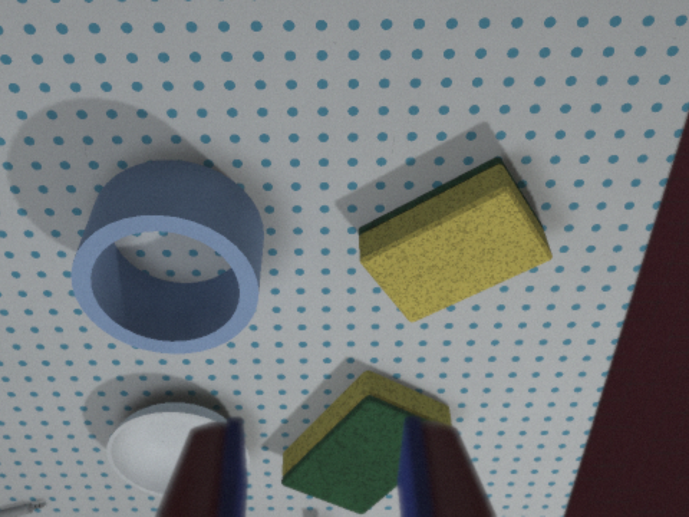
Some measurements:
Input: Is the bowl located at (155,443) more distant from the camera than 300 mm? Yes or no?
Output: yes
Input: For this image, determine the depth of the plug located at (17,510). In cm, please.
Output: The depth is 61.5 cm.
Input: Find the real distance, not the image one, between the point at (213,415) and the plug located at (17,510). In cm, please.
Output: I get 20.8 cm.
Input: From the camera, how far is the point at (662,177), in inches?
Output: About 17.2 in.
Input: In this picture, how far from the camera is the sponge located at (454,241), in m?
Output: It's roughly 0.424 m from the lens.
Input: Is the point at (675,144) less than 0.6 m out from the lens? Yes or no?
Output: yes
